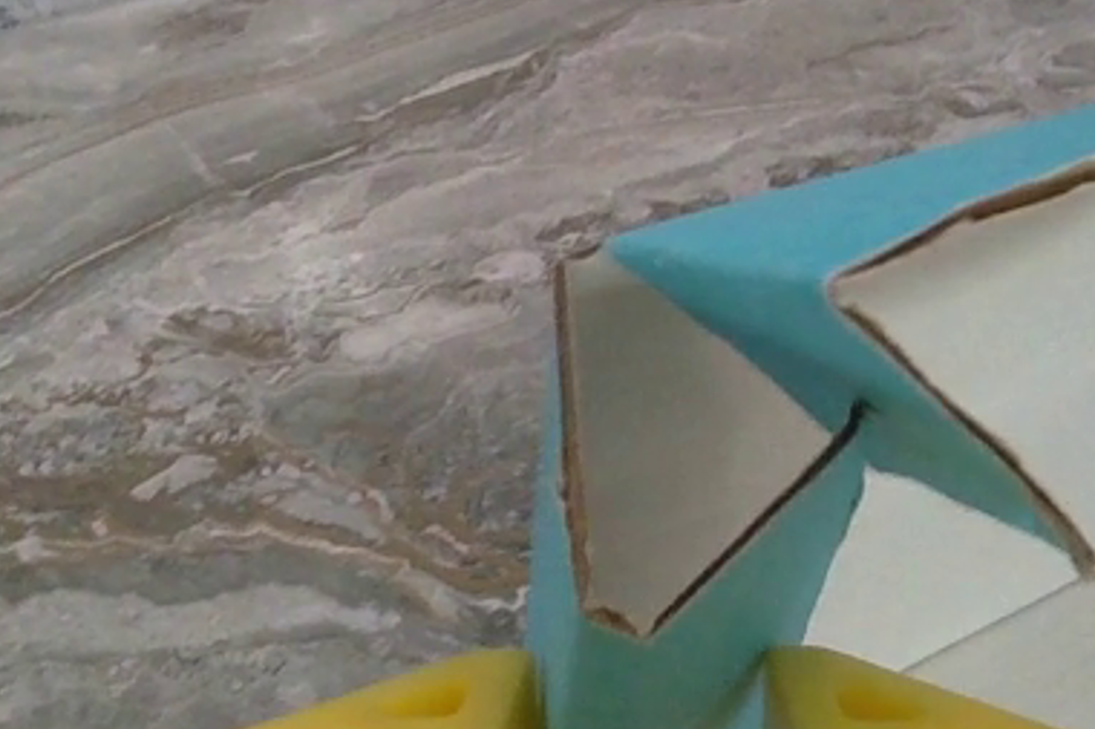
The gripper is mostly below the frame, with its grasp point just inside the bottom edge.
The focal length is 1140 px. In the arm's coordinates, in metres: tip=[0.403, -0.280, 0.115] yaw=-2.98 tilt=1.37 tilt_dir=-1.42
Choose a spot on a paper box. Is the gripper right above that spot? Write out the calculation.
Paper box: at (742, 312)
Spot straight below the gripper: (649, 709)
Error right in the picture ≈ 0.004 m
Error up in the picture ≈ 0.005 m
Picture right, in the arm's axes = (cos(yaw), sin(yaw)) = (cos(-2.98), sin(-2.98)) = (-0.987, -0.161)
Picture up, in the arm's axes = (-sin(yaw), cos(yaw)) = (0.161, -0.987)
Move = error right × picture right + error up × picture up = 0.004 × (-0.987, -0.161) + 0.005 × (0.161, -0.987) = (-0.003, -0.006) m
Goal = tip + move = (0.403, -0.280) + (-0.003, -0.006) = (0.400, -0.286) m
Length of the move = √((-0.003)² + (-0.006)²) = 0.007 m
Lined up (within 0.02 m)? 0.007 < 0.02, so yes
